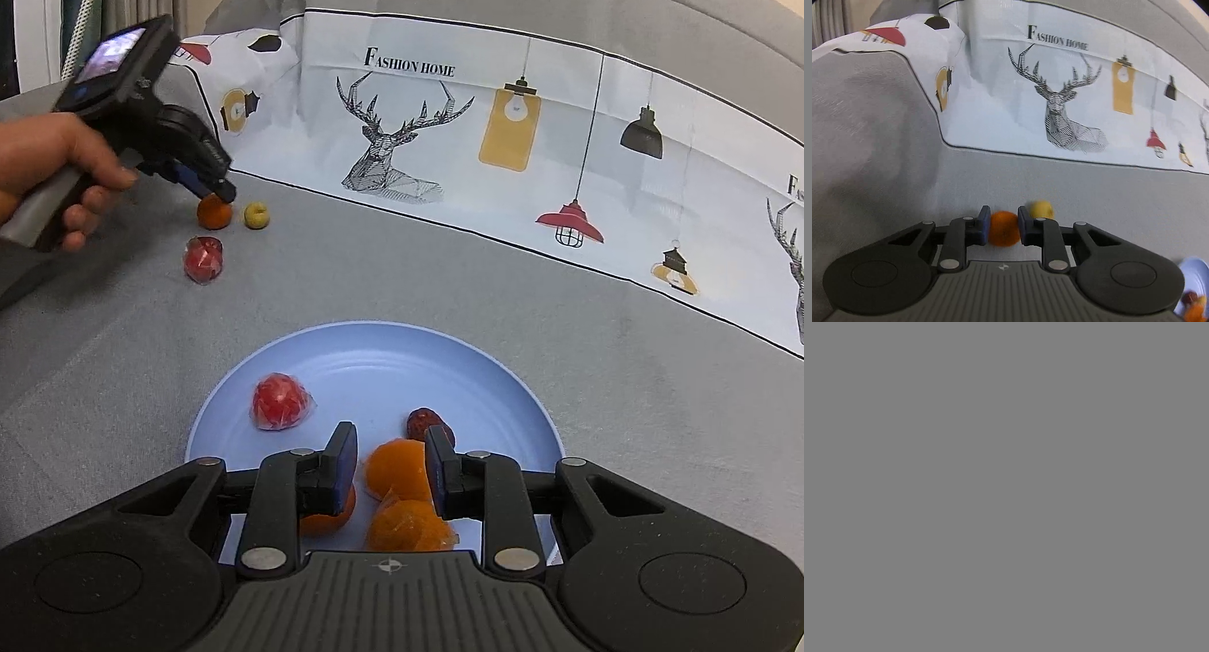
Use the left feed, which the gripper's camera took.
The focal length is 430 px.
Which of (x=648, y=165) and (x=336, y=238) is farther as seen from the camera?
(x=648, y=165)

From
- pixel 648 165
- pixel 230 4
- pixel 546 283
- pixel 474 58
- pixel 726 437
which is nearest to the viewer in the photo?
pixel 726 437

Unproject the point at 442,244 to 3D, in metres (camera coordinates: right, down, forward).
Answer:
(0.039, -0.080, 0.416)

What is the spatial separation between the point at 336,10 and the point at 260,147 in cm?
23.9

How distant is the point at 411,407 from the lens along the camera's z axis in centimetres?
25.7

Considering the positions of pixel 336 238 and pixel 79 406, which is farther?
pixel 336 238

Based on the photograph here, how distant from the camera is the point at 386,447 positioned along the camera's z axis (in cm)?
20.7

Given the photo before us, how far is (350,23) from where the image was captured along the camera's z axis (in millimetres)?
500

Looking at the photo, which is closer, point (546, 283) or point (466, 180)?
point (546, 283)

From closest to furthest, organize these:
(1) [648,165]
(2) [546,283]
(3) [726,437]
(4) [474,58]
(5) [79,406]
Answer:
(5) [79,406] → (3) [726,437] → (2) [546,283] → (1) [648,165] → (4) [474,58]

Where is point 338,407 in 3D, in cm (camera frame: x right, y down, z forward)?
(-3.8, 4.9, 25.2)

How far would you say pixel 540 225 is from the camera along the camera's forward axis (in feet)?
1.499

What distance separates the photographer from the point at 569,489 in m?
0.079

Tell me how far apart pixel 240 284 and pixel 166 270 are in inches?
3.12

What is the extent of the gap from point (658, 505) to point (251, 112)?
0.605 meters

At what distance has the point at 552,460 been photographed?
21.6 cm

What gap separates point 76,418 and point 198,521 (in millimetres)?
234

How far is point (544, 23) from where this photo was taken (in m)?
0.436

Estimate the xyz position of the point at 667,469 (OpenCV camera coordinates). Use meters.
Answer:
(0.178, 0.095, 0.236)

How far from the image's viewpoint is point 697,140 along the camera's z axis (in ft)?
1.356

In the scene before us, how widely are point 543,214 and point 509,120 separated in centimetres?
13.6

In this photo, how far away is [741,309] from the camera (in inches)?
15.43

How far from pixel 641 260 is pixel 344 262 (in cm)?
32.9
